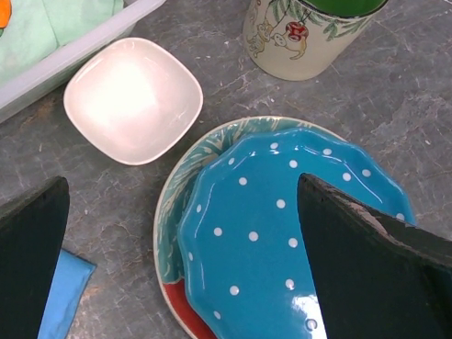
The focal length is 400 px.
(1) Suppose two copies of the small white square bowl seen at (132, 95) slid sideways at the same speed in opposite directions. Which way, left or right, is the one that exits the photo last going?
Solution: right
(2) Which side edge of the frame is the small white square bowl seen at (132, 95) closest to: right or left?
Solution: left
